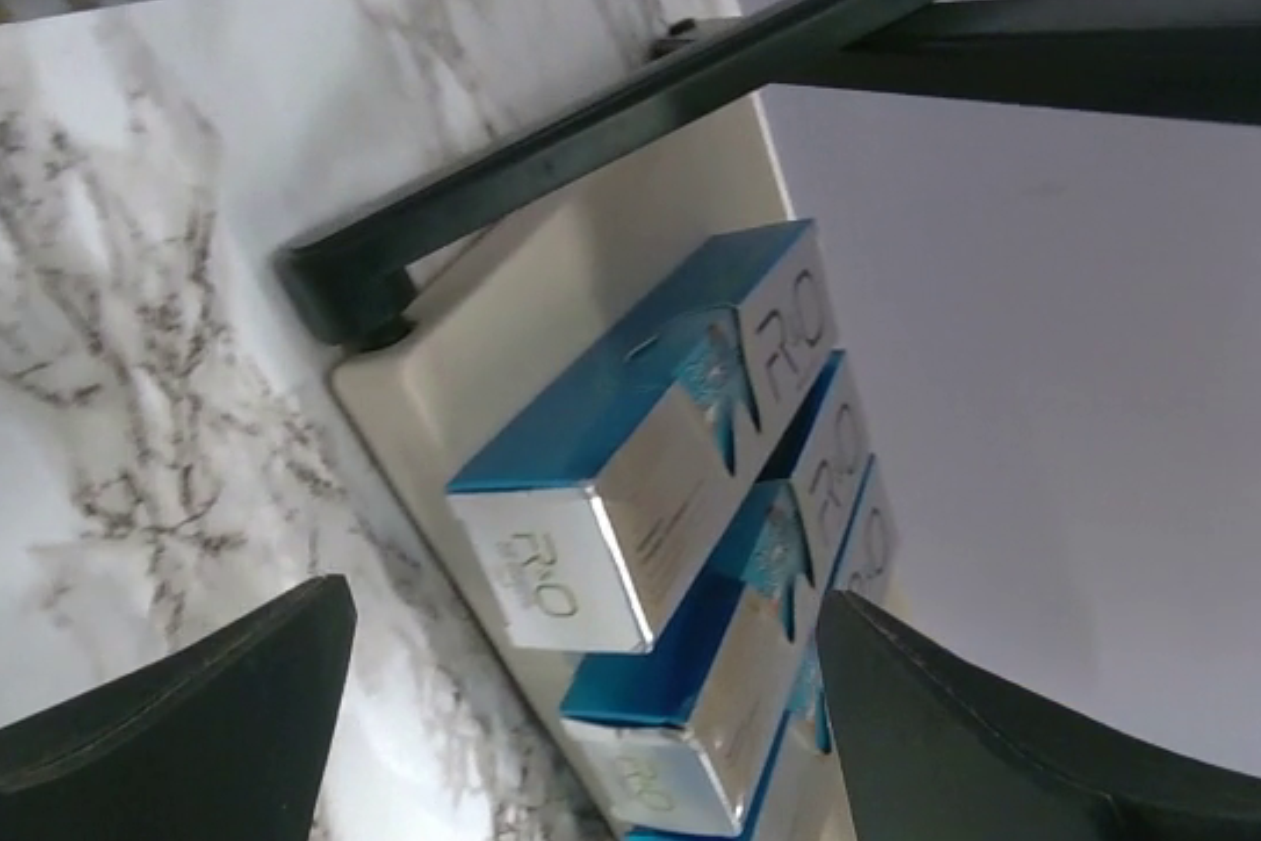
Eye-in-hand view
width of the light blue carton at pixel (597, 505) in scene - 6 cm
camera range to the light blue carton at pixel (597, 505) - 20 cm
